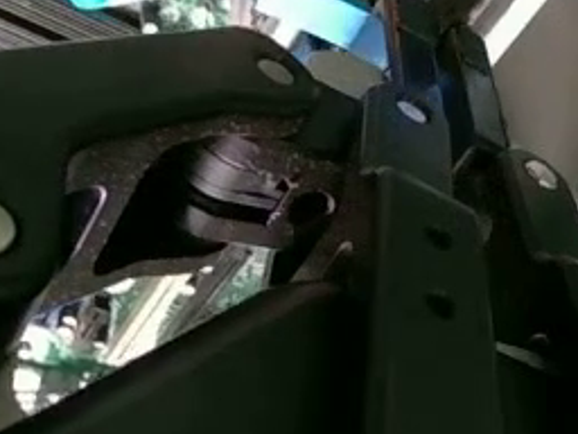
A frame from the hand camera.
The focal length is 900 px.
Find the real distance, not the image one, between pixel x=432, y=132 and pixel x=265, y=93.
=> around 26mm
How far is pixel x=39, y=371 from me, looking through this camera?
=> around 480mm
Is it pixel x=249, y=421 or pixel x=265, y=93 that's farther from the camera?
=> pixel x=265, y=93
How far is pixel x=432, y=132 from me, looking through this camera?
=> around 121mm
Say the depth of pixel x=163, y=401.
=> around 73mm
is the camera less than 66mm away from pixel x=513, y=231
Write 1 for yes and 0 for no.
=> 0
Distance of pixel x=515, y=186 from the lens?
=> around 122mm
